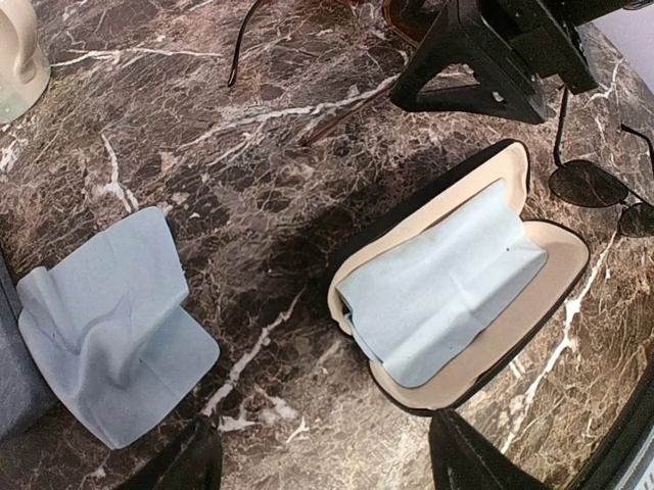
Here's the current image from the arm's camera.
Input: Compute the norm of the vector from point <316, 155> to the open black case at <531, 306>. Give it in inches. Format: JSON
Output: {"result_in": 6.3}
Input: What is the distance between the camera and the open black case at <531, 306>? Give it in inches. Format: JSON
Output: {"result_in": 6.6}
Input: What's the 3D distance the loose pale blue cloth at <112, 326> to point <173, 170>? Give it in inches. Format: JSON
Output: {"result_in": 4.0}
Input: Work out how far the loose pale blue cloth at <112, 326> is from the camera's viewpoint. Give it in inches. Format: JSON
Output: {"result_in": 6.5}
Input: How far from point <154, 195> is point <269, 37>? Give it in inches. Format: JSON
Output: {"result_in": 6.1}
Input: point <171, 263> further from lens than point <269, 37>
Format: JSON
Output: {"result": false}
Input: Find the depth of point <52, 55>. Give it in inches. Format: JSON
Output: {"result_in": 8.9}
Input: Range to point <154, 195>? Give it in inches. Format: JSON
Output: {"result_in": 7.9}
